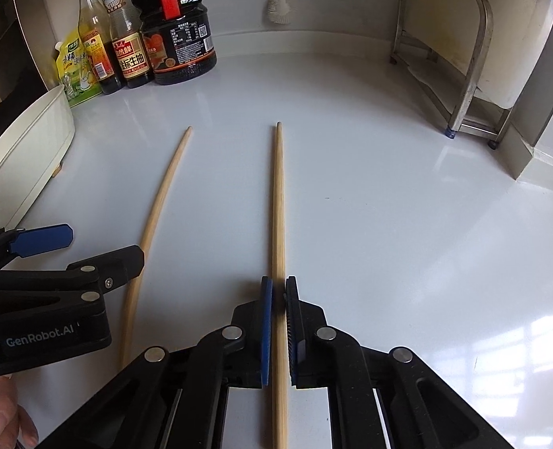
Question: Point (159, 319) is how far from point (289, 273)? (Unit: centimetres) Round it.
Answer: 8

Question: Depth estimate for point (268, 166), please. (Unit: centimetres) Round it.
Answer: 18

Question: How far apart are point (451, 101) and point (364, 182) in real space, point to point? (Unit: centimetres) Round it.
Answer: 18

